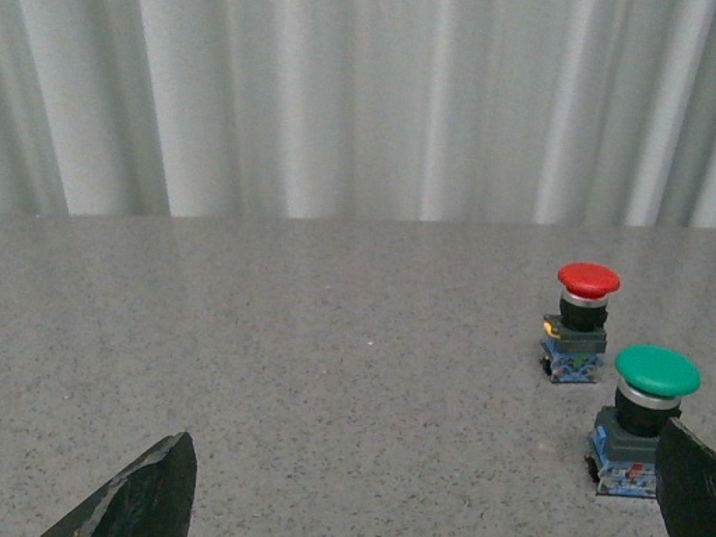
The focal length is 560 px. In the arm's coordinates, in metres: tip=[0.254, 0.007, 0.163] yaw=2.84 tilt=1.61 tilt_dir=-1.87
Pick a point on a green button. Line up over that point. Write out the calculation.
Green button: pixel (662, 372)
Going straight down, the gripper lands: below the image
Error right in the image ≈ 0.133 m
Error up in the image ≈ 0.141 m
Image right, in the arm's axes = (cos(yaw), sin(yaw)) = (cos(2.84), sin(2.84)) = (-0.955, 0.297)
Image up, in the arm's axes = (-sin(yaw), cos(yaw)) = (-0.297, -0.955)
Move = error right × image right + error up × image up = 0.133 × (-0.955, 0.297) + 0.141 × (-0.297, -0.955) = (-0.169, -0.095) m
Goal = tip + move = (0.254, 0.007) + (-0.169, -0.095) = (0.085, -0.088) m
Distance to move = √((-0.169)² + (-0.095)²) = 0.194 m
Lined up before moving (within 0.02 m)? 0.194 ≥ 0.02, so no
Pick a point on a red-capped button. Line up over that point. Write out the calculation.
Red-capped button: pixel (590, 281)
Going straight down, the gripper lands: below the image
Error right in the image ≈ 0.135 m
Error up in the image ≈ 0.241 m
Image right, in the arm's axes = (cos(yaw), sin(yaw)) = (cos(2.84), sin(2.84)) = (-0.955, 0.297)
Image up, in the arm's axes = (-sin(yaw), cos(yaw)) = (-0.297, -0.955)
Move = error right × image right + error up × image up = 0.135 × (-0.955, 0.297) + 0.241 × (-0.297, -0.955) = (-0.201, -0.190) m
Goal = tip + move = (0.254, 0.007) + (-0.201, -0.190) = (0.053, -0.183) m
Distance to move = √((-0.201)² + (-0.190)²) = 0.277 m
Lined up before moving (within 0.02 m)? 0.277 ≥ 0.02, so no
